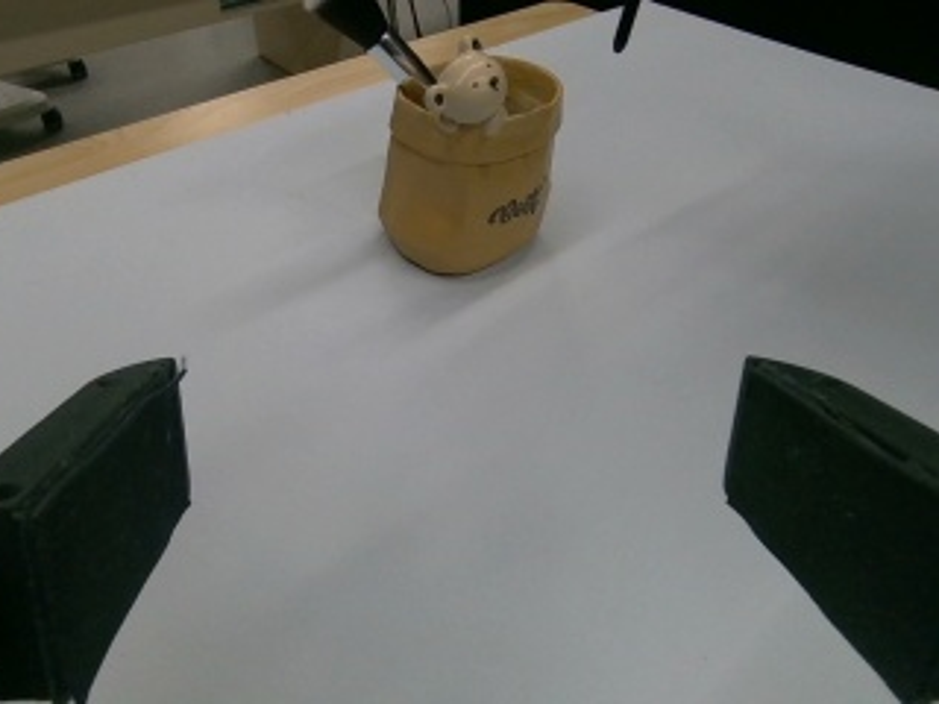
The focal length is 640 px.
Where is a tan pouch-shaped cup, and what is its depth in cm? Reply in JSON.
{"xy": [465, 186], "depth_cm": 27.7}
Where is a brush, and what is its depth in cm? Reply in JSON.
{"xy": [397, 51], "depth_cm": 26.8}
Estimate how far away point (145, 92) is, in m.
1.923
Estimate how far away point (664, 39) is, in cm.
54.0
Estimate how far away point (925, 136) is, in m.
0.413
